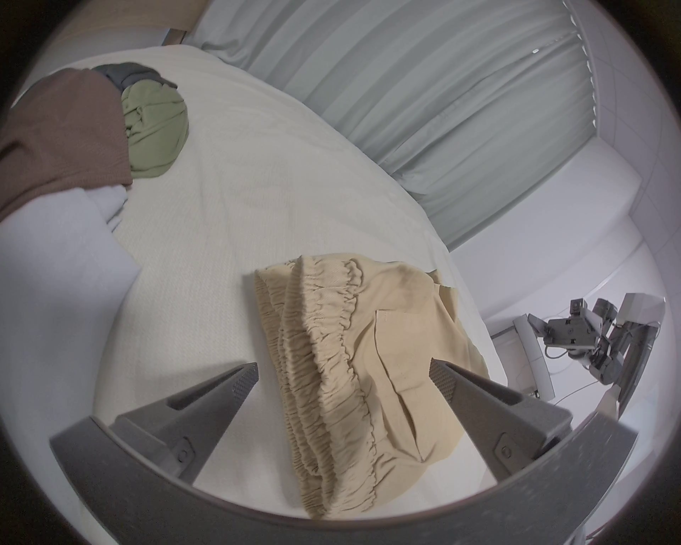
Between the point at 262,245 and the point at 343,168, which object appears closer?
the point at 262,245

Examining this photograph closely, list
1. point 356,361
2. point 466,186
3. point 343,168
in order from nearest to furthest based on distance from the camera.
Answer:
point 356,361 < point 343,168 < point 466,186

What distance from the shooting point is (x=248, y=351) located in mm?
102

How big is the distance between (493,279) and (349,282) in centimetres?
236.2

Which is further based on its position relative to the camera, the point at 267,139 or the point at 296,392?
the point at 267,139

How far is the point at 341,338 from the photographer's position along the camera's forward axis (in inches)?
3.75

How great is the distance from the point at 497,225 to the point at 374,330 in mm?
2295

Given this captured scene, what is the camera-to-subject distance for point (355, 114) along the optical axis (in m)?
0.85

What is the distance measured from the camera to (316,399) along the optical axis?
0.250 feet

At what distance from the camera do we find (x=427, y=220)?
1187 millimetres

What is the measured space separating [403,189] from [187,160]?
53.87 inches

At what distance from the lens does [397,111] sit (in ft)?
2.80

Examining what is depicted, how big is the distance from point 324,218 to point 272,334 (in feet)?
0.56

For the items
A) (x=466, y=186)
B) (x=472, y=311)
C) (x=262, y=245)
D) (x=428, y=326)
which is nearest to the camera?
(x=262, y=245)

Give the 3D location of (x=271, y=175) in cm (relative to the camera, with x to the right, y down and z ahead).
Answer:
(-8.8, -12.6, 21.1)

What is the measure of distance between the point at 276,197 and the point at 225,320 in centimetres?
14.8

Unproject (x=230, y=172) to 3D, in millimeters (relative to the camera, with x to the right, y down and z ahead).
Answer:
(-117, -107, 163)

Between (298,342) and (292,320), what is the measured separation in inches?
0.43

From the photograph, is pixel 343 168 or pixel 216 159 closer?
pixel 216 159

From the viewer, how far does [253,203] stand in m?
0.17

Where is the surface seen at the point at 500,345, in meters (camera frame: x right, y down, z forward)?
(1.965, 0.886, 1.718)

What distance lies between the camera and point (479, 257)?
1765 millimetres

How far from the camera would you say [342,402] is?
75 mm
